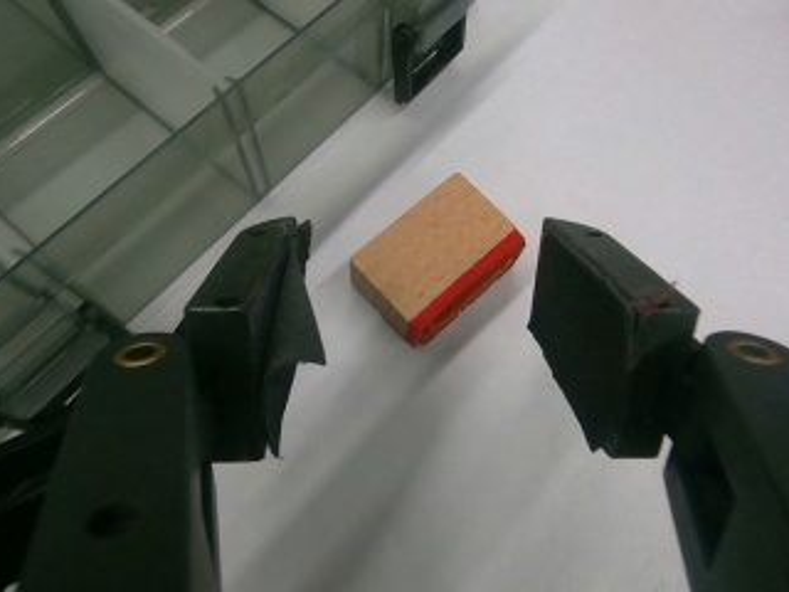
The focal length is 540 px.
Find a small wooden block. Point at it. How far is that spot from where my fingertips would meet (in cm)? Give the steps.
Where the fingertips would meet: at (416, 273), depth ≈ 10.8 cm
Small wooden block: at (430, 265), depth ≈ 12.1 cm
Ahead = object depth - fingertip depth = 12.1 - 10.8 = 1.3 cm
Right of the fingertips ≈ 0.4 cm
Down from the fingertips ≈ -0.2 cm
Total distance = √(ahead² + right² + down²) = √(1.3² + 0.4² + (-0.2)²) = 1.4 cm
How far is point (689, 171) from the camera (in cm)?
15.2
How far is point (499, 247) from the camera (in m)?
0.124
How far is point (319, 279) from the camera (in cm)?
13.5
